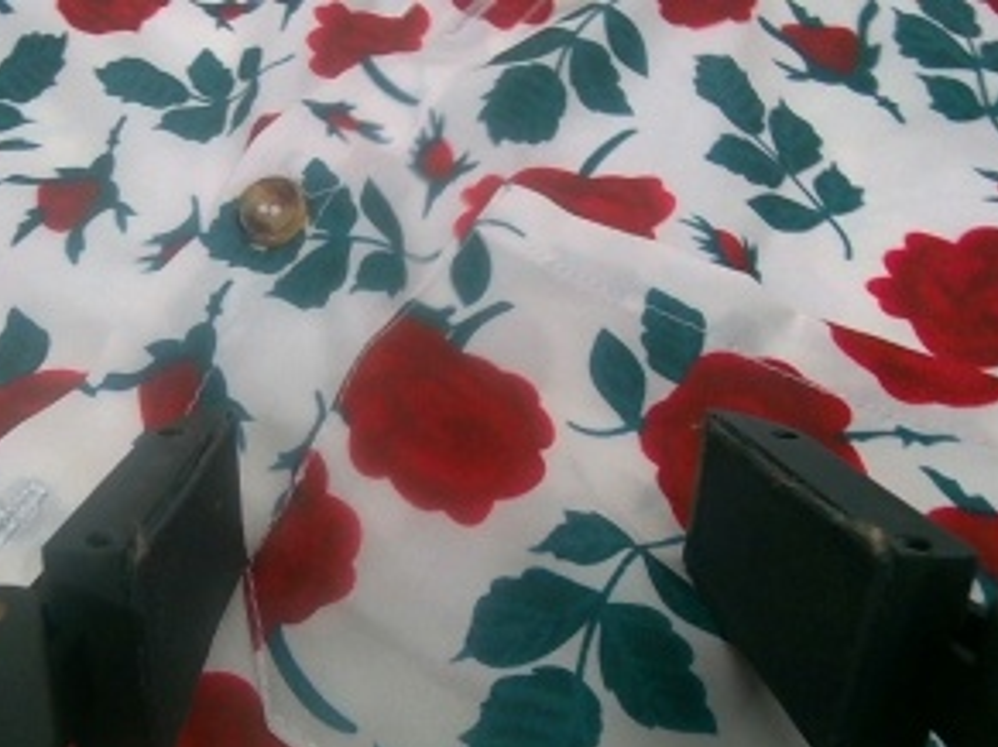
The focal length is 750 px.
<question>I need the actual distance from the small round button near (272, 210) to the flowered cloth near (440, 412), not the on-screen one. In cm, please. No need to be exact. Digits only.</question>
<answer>5</answer>
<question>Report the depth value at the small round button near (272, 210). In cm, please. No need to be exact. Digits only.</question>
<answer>15</answer>
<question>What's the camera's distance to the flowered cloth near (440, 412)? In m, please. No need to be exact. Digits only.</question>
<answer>0.13</answer>
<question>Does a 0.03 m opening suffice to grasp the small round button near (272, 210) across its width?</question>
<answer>yes</answer>
